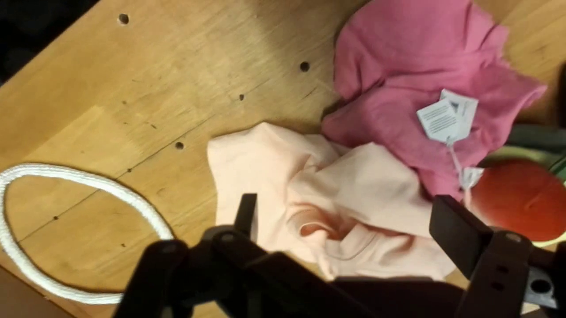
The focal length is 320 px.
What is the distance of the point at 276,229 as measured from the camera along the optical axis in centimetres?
38.3

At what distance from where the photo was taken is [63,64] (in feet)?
1.07

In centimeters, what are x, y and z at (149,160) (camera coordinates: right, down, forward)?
(-15.3, -0.1, 37.0)

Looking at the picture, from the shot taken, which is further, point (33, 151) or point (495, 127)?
point (33, 151)

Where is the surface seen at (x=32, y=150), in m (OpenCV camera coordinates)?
(-0.286, -0.012, 0.369)

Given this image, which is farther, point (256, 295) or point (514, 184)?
point (514, 184)

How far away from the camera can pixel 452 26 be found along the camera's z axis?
28.5 centimetres

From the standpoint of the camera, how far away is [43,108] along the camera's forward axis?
0.35 m

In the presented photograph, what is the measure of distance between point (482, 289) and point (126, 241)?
1.415 feet

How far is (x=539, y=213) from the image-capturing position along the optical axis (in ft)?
0.87

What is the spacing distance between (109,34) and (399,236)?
325mm

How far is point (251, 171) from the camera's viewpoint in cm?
35.4

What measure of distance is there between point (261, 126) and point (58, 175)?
0.25 meters

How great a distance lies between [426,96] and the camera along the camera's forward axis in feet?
0.98

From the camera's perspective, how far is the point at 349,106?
31.0 cm

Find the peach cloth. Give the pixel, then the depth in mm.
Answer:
(273, 150), 342 mm

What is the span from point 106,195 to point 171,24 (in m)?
0.22
